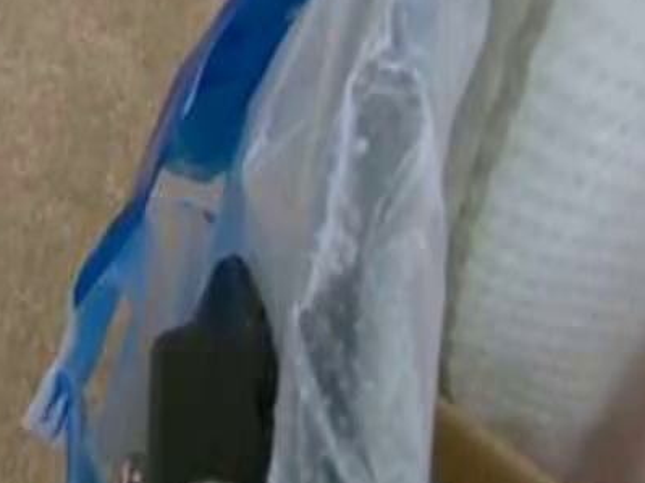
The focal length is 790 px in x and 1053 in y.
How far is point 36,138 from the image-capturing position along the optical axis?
1.471ft

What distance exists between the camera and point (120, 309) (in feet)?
0.545

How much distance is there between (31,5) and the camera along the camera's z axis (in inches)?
18.96

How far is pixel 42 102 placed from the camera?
18.04 inches

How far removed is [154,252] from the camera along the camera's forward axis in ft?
0.536

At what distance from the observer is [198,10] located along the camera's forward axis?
0.520 metres
